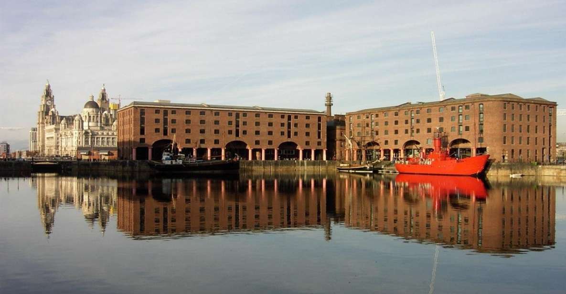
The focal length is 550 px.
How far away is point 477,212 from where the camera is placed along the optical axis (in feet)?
120

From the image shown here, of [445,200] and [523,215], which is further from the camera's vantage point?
[445,200]

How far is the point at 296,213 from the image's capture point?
36.1 meters

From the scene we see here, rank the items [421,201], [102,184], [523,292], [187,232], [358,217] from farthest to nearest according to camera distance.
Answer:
[102,184], [421,201], [358,217], [187,232], [523,292]

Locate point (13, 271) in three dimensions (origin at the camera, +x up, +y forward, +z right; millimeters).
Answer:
(-4281, 18719, -9232)

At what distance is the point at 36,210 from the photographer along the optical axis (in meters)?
38.2

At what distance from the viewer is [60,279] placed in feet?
58.0

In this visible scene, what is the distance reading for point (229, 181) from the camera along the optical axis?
77375 millimetres

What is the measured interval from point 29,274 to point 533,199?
1642 inches

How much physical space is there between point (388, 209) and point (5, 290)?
88.5 ft

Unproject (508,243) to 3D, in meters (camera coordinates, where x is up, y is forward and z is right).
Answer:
(-4.36, 24.72, 10.22)

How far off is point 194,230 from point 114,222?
6.33 m

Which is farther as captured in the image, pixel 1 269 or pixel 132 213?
pixel 132 213

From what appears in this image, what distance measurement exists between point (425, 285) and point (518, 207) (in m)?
26.7

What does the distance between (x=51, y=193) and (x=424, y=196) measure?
3636 cm

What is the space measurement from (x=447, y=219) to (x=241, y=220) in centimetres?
1225

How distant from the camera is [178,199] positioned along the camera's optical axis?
46.1 meters

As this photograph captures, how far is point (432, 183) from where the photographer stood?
71.6 meters

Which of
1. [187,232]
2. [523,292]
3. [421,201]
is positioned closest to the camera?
[523,292]

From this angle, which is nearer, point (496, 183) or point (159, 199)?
point (159, 199)

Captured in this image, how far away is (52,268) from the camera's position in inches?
757

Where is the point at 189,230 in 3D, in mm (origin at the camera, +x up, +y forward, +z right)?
(-4316, 28125, -4796)

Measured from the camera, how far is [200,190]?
2276 inches
